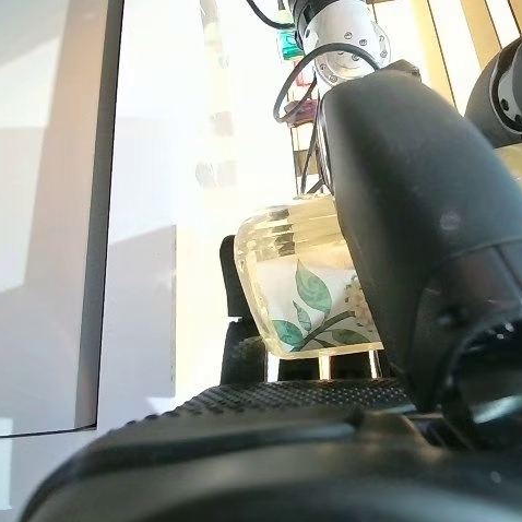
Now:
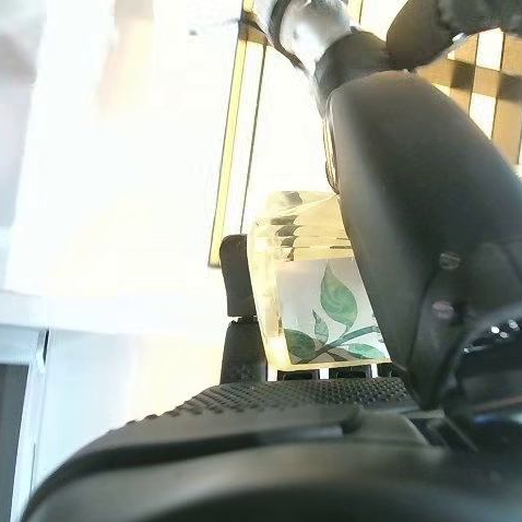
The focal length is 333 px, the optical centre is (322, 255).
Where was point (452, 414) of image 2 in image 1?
on the gripper
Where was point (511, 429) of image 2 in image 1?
on the gripper
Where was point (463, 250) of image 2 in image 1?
on the gripper
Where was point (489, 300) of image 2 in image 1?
on the gripper
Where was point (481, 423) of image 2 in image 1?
on the gripper
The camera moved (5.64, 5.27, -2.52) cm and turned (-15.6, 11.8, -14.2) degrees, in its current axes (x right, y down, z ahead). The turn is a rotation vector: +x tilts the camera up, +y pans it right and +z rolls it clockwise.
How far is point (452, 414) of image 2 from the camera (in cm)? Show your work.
Same point in image 1: it moves with the camera, so can't triangulate
Depth: about 5.1 cm
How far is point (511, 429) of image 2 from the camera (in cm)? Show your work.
Same point in image 1: it moves with the camera, so can't triangulate
Depth: about 4.7 cm
